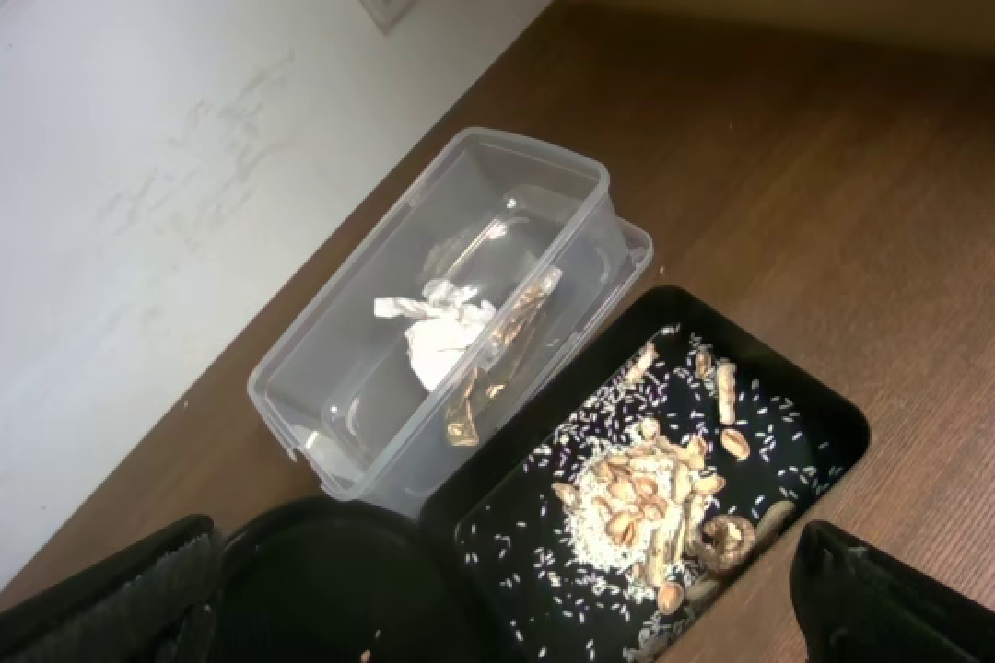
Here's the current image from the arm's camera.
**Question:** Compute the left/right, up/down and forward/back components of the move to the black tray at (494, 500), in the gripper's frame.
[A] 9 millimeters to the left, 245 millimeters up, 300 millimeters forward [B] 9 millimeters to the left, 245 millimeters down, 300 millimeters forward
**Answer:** [B] 9 millimeters to the left, 245 millimeters down, 300 millimeters forward

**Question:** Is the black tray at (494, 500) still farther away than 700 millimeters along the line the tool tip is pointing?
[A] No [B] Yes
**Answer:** [A] No

